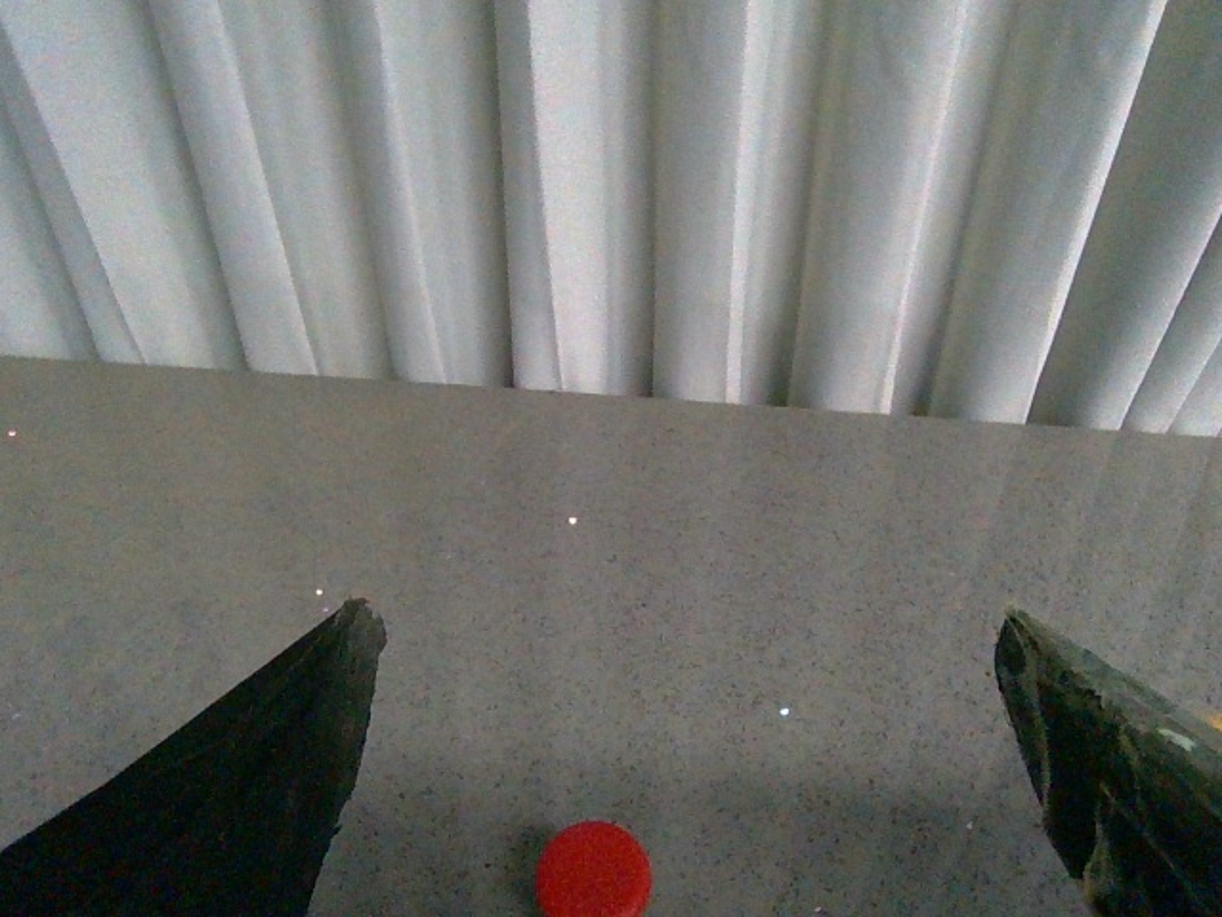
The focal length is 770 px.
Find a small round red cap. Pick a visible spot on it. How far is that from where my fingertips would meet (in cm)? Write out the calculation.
Where the fingertips would meet: at (677, 630), depth ≈ 10.2 cm
Small round red cap: at (594, 874), depth ≈ 25.1 cm
Forward = object depth - fingertip depth = 25.1 - 10.2 = 14.9 cm
Right of the fingertips ≈ -1.4 cm
Down from the fingertips ≈ 11.3 cm
Distance = √(forward² + right² + down²) = √(14.9² + (-1.4)² + 11.3²) = 18.8 cm
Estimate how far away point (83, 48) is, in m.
0.588
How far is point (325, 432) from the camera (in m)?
0.663
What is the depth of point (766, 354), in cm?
68.9
